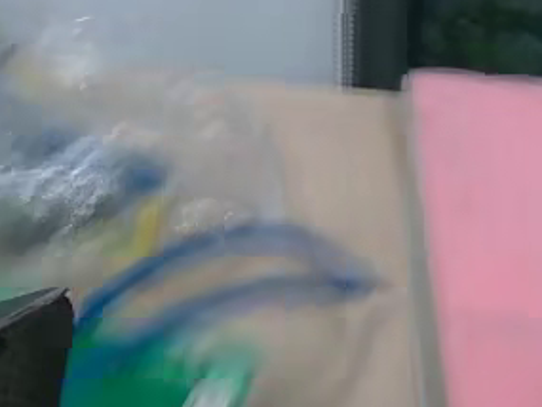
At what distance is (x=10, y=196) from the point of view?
308 mm

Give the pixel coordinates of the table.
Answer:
[333,151]

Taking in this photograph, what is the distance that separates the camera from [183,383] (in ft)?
0.620

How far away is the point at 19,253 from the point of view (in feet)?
1.019

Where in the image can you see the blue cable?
(231, 238)

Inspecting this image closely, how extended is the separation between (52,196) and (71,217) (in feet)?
0.042

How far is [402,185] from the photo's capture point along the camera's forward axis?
1.303 feet

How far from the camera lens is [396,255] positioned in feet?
1.118

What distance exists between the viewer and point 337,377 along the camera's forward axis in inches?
11.22

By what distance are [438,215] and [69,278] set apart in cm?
16.8

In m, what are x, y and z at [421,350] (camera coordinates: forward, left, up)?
(0.288, -0.058, -0.057)

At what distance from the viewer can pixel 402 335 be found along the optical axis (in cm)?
29.8

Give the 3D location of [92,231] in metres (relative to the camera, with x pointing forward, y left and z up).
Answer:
(0.302, 0.072, -0.011)

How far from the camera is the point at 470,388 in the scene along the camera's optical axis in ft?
0.858
